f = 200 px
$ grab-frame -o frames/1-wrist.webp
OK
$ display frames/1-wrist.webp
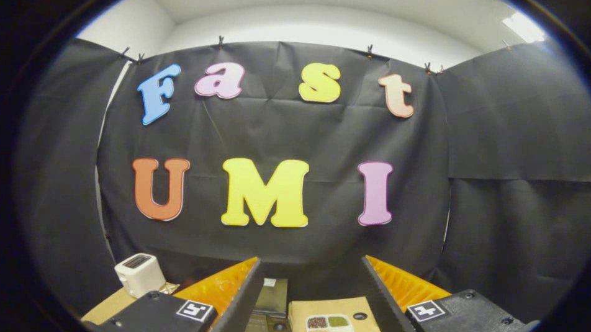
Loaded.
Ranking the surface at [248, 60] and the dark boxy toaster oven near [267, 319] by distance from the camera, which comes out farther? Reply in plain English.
Between the surface at [248, 60] and the dark boxy toaster oven near [267, 319], the greater distance from the camera belongs to the surface at [248, 60].
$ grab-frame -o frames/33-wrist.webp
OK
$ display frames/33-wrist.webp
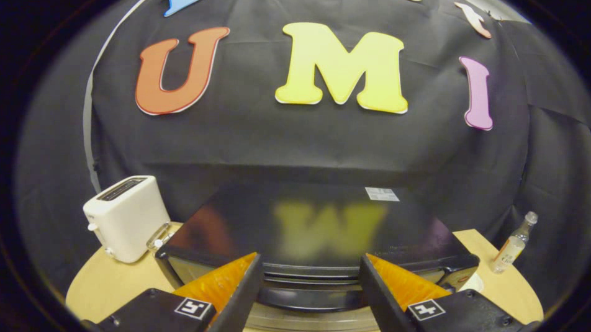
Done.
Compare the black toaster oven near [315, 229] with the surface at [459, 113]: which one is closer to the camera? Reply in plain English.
Comparing how far the black toaster oven near [315, 229] and the surface at [459, 113] are from the camera, the nearer is the black toaster oven near [315, 229].
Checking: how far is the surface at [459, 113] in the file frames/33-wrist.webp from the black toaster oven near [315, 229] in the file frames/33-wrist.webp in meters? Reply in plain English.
Measured in 3D, the distance from the surface at [459, 113] in the file frames/33-wrist.webp to the black toaster oven near [315, 229] in the file frames/33-wrist.webp is 0.605 m.
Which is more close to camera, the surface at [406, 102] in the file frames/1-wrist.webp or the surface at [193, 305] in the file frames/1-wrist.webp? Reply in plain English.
Of the surface at [406, 102] in the file frames/1-wrist.webp and the surface at [193, 305] in the file frames/1-wrist.webp, nearest the camera position is the surface at [193, 305] in the file frames/1-wrist.webp.
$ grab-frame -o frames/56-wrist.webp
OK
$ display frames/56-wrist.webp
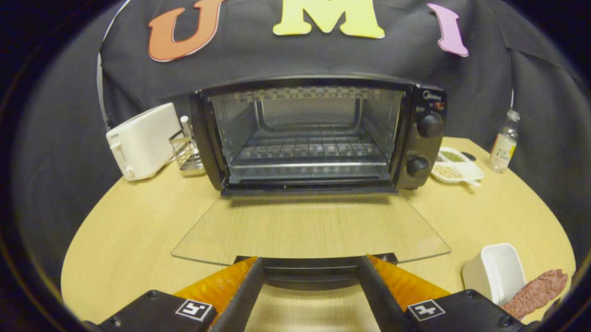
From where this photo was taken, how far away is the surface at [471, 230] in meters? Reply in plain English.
From the lens, the surface at [471, 230] is about 0.198 m away.
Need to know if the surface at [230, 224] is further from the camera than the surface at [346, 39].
no
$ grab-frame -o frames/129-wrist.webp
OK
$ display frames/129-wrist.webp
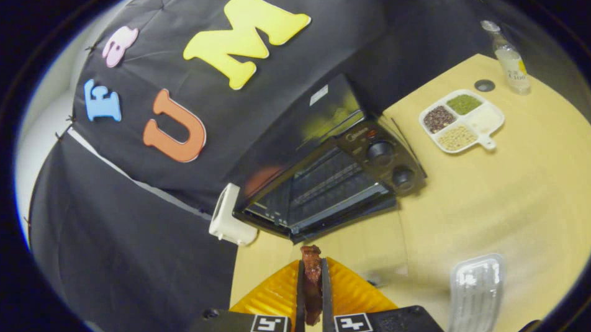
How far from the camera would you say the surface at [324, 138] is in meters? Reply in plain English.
Relative to the camera, the surface at [324, 138] sits at a depth of 0.257 m.
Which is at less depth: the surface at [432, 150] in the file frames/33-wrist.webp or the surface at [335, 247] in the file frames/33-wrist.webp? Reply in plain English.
Between the surface at [432, 150] in the file frames/33-wrist.webp and the surface at [335, 247] in the file frames/33-wrist.webp, the one more in the foreground is the surface at [335, 247] in the file frames/33-wrist.webp.
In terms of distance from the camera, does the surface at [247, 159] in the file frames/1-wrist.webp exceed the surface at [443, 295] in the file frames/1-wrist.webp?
yes
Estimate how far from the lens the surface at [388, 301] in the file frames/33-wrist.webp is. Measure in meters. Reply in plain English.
The distance between the lens and the surface at [388, 301] in the file frames/33-wrist.webp is 0.070 m.
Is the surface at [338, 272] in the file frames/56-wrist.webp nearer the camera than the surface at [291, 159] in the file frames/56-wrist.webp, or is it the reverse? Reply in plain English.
Of the two, the surface at [338, 272] in the file frames/56-wrist.webp and the surface at [291, 159] in the file frames/56-wrist.webp, the one nearest the camera is the surface at [338, 272] in the file frames/56-wrist.webp.
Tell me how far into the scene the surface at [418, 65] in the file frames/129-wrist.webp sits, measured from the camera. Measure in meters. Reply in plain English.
In camera coordinates, the surface at [418, 65] in the file frames/129-wrist.webp has a depth of 0.466 m.
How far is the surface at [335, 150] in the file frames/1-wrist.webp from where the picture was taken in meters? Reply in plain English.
The z-distance from the camera to the surface at [335, 150] in the file frames/1-wrist.webp is 0.815 m.
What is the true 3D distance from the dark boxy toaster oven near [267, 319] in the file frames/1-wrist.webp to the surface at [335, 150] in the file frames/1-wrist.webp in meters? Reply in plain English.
The dark boxy toaster oven near [267, 319] in the file frames/1-wrist.webp and the surface at [335, 150] in the file frames/1-wrist.webp are 0.728 m apart.
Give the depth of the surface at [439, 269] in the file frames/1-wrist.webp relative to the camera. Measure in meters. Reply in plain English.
From the lens, the surface at [439, 269] in the file frames/1-wrist.webp is about 0.704 m away.
